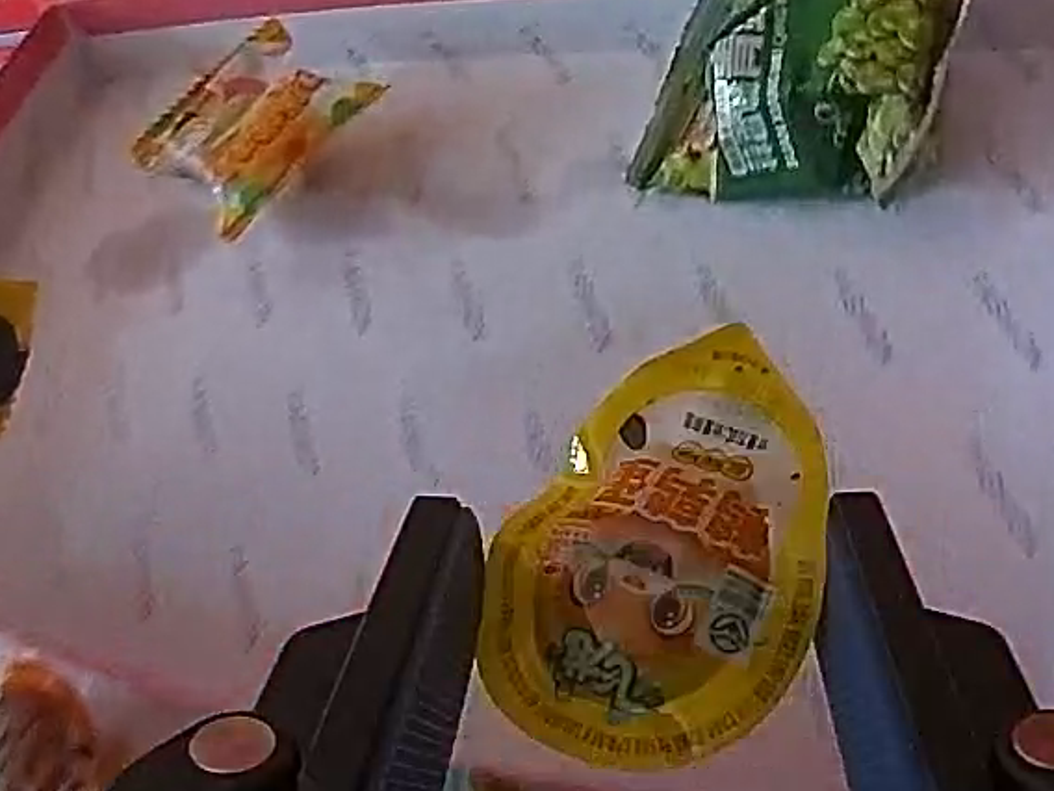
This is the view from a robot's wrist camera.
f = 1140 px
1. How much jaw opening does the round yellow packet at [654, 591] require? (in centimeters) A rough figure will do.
5
